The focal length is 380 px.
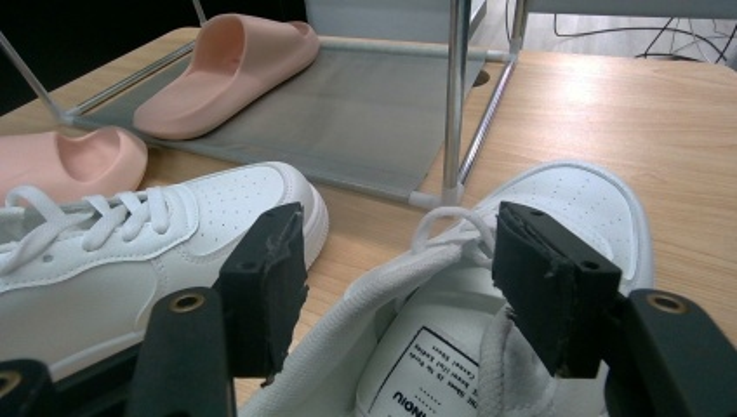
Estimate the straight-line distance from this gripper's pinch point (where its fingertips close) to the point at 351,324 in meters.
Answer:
0.034

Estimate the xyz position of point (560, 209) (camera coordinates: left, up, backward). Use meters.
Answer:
(-0.095, -0.001, -0.186)

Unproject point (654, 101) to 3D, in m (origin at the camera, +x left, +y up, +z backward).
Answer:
(-0.269, 0.100, -0.352)

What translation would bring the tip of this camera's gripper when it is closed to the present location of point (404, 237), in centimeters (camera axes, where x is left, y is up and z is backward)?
(-1.7, -1.4, -15.6)

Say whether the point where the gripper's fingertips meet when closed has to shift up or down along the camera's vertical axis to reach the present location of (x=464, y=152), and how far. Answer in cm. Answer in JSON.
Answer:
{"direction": "up", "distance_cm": 5.5}

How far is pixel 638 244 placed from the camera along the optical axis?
6.99 inches

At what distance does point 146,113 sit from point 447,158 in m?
0.314

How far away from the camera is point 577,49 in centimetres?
179.2

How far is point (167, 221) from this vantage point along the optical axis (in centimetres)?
20.2

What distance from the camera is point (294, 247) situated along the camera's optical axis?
0.288 ft

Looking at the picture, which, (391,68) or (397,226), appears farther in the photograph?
(391,68)

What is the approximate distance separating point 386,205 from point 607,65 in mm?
311

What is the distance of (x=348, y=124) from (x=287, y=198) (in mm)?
170

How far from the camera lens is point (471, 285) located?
0.519 ft

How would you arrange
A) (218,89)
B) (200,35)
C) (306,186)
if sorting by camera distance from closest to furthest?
1. (306,186)
2. (218,89)
3. (200,35)

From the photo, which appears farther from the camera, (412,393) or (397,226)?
(397,226)

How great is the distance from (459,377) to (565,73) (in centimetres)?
38.3

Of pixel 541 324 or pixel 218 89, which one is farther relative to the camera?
pixel 218 89

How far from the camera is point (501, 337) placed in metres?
0.079

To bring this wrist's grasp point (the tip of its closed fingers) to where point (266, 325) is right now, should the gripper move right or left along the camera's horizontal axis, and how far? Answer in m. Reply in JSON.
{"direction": "left", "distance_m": 0.028}

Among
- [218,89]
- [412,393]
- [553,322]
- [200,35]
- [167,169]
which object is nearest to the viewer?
[553,322]

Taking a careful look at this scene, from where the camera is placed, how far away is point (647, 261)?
0.173 m

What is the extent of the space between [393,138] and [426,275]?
24.4 cm

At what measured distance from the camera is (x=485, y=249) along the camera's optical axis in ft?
0.464

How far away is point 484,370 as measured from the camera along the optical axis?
0.093m

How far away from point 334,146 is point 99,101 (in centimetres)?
35.0

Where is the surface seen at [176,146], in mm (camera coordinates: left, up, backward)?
(195, 62, -383)
